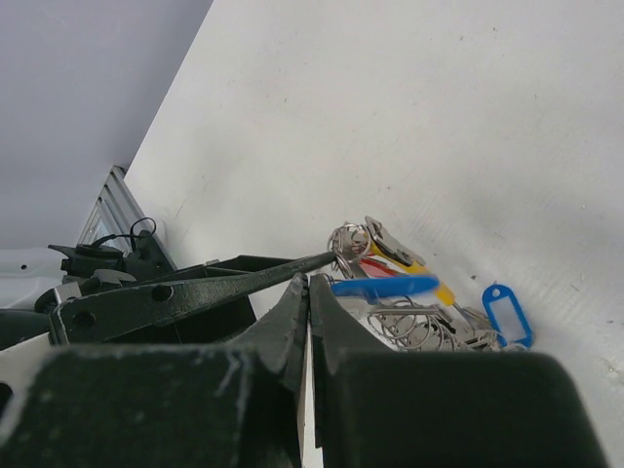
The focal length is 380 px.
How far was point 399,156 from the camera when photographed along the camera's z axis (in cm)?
35.0

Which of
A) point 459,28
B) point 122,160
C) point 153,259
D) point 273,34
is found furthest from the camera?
point 122,160

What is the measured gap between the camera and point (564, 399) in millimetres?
31

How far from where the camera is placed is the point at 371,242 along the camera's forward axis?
0.681 ft

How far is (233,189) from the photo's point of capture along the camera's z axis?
49.1 cm

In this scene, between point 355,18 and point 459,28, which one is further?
point 355,18

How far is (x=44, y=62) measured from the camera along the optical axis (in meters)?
0.583

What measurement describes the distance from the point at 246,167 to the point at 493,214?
0.306 meters

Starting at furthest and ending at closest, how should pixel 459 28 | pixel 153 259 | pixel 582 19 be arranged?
pixel 153 259 > pixel 459 28 > pixel 582 19

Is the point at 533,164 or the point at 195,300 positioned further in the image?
the point at 533,164

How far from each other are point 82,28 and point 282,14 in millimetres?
334

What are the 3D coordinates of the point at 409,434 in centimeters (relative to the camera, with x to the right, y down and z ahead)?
(0.8, 1.6, 3.0)

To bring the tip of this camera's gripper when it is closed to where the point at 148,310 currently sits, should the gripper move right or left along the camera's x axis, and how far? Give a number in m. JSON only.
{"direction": "left", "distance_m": 0.074}

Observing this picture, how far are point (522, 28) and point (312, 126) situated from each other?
21.4 cm

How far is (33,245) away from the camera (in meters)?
0.722

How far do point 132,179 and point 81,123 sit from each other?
0.127 m

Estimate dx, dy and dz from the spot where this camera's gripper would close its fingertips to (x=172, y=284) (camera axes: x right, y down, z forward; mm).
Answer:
(-64, 4, 27)

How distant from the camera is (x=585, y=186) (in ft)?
0.839

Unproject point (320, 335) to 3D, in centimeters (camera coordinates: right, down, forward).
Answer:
(0.2, 2.2, 8.6)

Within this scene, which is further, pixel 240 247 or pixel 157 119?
pixel 157 119

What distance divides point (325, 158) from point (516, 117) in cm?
18.4

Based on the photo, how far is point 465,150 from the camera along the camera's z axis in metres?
0.312

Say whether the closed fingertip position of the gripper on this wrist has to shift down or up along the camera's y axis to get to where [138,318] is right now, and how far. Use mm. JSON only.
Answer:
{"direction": "down", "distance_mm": 19}

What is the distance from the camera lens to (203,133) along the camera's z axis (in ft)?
1.841

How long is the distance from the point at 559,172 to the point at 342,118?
8.33 inches

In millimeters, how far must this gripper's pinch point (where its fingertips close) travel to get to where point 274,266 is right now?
50

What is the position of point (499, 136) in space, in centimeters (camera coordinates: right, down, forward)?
(14.7, -8.0, 29.8)
